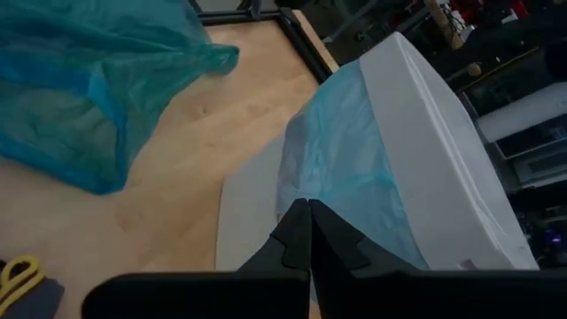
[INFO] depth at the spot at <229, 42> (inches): 23.7
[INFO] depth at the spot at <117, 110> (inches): 10.4
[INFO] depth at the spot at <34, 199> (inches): 11.2
